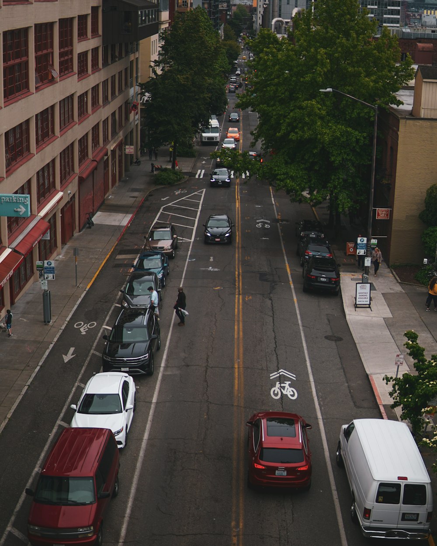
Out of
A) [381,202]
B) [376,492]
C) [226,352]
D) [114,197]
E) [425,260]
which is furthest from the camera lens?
[114,197]

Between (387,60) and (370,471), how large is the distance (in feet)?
100

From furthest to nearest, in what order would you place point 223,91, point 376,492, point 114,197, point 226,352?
point 223,91 > point 114,197 > point 226,352 > point 376,492

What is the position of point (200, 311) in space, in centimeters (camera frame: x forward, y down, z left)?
(3238, 170, 81)

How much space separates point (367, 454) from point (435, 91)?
26395 millimetres

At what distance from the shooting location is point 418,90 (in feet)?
128

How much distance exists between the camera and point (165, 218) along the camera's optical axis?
4984cm

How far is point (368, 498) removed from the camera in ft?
54.4

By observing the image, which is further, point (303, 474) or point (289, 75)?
point (289, 75)

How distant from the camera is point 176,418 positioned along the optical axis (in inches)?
896

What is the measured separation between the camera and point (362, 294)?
33250mm

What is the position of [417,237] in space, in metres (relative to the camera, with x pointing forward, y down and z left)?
(39.28, -1.90, -10.73)

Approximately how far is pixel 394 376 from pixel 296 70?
22430mm

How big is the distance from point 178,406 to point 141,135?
190 ft

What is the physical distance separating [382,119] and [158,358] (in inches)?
929

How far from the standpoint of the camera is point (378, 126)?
144 feet

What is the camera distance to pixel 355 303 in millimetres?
33406

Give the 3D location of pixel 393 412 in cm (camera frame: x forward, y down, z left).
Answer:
(2364, 454, -566)

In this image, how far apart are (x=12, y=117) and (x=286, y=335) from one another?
1470cm

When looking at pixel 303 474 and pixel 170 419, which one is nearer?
pixel 303 474

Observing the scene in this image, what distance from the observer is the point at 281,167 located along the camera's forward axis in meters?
42.4

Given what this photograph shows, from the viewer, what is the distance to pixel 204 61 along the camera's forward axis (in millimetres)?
64875

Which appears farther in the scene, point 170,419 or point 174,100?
point 174,100
